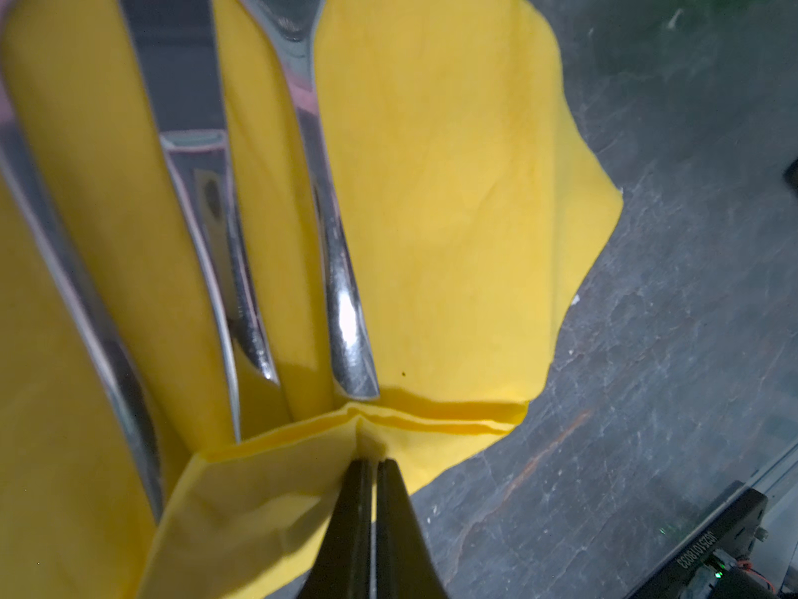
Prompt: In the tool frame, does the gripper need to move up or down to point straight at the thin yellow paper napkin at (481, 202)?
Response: Go up.

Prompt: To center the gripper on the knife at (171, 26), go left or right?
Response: Should be left.

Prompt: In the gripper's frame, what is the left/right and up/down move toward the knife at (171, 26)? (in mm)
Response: To line the gripper up with the knife at (171, 26) in its own frame, it should move 34 millimetres left and 100 millimetres up.

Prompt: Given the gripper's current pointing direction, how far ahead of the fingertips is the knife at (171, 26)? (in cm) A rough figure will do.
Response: Roughly 1 centimetre ahead of the tips.

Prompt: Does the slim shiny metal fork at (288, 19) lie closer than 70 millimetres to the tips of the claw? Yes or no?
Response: No

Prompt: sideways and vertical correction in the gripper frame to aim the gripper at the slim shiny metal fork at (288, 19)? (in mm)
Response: The gripper should go 15 millimetres left and 102 millimetres up.

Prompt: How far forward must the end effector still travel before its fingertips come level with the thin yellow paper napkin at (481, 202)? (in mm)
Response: That'd be 32 millimetres.

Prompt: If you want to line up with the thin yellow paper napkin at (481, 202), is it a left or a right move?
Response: Looks like right.

